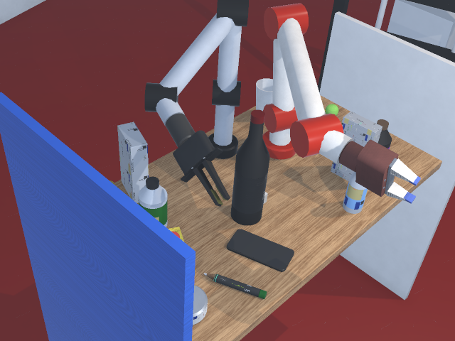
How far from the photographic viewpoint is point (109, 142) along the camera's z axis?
2.852 m

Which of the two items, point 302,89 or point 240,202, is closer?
point 302,89

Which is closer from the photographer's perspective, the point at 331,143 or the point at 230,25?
the point at 331,143

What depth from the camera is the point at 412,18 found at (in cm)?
293.2

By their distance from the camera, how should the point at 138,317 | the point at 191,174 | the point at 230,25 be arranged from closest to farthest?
the point at 138,317
the point at 191,174
the point at 230,25

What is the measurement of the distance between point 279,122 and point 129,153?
16.12 inches

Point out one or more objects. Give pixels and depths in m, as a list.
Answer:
- phone [260, 250]: 1.347 m
- marker [237, 285]: 1.257 m

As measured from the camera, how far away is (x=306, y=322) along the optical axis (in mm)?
2138

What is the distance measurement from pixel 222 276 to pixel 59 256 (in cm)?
35.2

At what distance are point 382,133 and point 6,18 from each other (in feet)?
9.669

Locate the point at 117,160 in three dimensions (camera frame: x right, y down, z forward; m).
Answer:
(-0.513, -0.048, 2.756)

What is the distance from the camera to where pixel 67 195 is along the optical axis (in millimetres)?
1073

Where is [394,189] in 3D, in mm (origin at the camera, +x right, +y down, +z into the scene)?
(337, 38, 1188)

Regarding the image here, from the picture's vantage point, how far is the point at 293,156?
1627 millimetres

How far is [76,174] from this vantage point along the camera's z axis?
0.999 meters

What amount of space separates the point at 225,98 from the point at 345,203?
0.398m

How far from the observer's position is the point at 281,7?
1420mm

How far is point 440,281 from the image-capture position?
7.617ft
